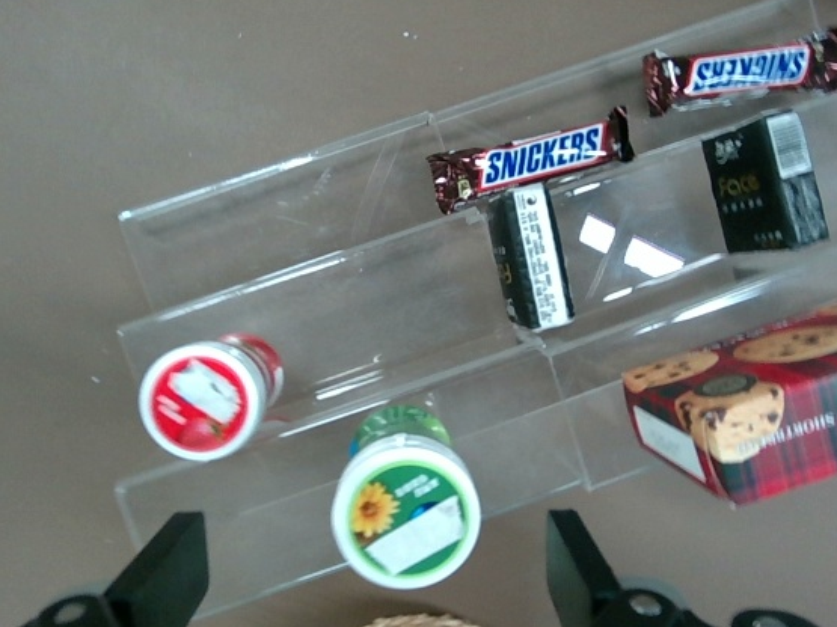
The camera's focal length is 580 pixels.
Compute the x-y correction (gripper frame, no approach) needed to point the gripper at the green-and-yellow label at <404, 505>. Move the gripper 0.5 cm to the right and 2.3 cm down.
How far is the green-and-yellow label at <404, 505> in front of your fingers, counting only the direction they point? 5.5 cm or so.
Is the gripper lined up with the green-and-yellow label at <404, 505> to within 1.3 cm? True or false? False.
